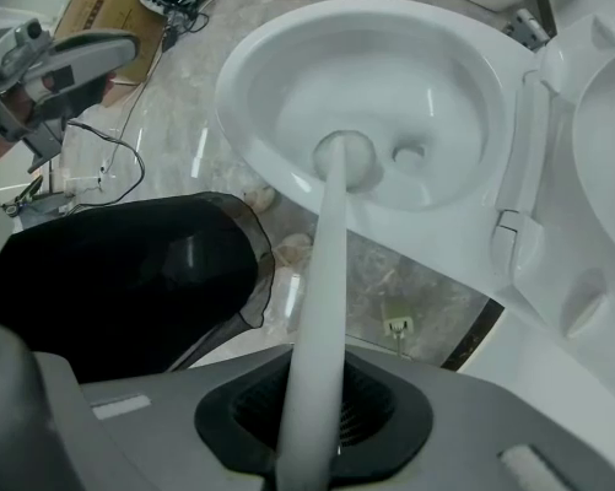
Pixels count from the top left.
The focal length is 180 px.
If I'm looking through this camera, how far away is the handle @ (317,325)? No need to be exact. Use a full sentence.
Answer: The distance between the camera and the handle @ (317,325) comes out to 87 millimeters.
Along the viewing direction, how far away is the surface at (274,286)? No need to be exact. Use a full sentence.
Answer: The surface at (274,286) is at a depth of 731 millimeters.
Nearer to camera: the surface at (404,217), or the surface at (340,201)? Use a full sentence.
Answer: Out of the surface at (404,217) and the surface at (340,201), closest to the camera is the surface at (340,201).
In the actual world, the surface at (478,182) is how far from the handle @ (317,325)? No need to be exact. Use a full sentence.
Answer: The Euclidean distance from the surface at (478,182) to the handle @ (317,325) measures 262 millimeters.
What is the distance between the camera and the surface at (478,182)? No need to be exact. Use a full sentence.
Answer: From the lens, the surface at (478,182) is about 179 millimeters away.
i need the depth for the surface at (431,287)
No need to be exact. Use a full sentence.
Answer: From the lens, the surface at (431,287) is about 577 millimeters away.
Depth to the surface at (302,138), please. No need to be exact. Use a full sentence.
Answer: The z-distance from the camera to the surface at (302,138) is 339 millimeters.
What's the z-distance of the surface at (449,115) from the camera? No need to be exact. Use a full sentence.
Answer: From the look of it, the surface at (449,115) is 259 millimeters from the camera.
